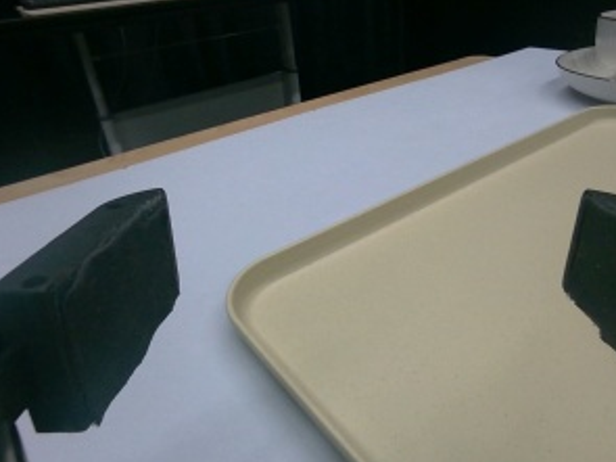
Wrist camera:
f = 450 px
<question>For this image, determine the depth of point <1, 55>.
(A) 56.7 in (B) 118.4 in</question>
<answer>A</answer>
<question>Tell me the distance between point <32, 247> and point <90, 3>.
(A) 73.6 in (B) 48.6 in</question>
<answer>B</answer>
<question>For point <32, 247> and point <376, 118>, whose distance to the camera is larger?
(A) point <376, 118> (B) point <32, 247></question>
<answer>A</answer>
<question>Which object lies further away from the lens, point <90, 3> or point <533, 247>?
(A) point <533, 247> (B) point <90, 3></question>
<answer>B</answer>
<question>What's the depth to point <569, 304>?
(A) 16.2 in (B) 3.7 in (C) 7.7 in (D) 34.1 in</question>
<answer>C</answer>
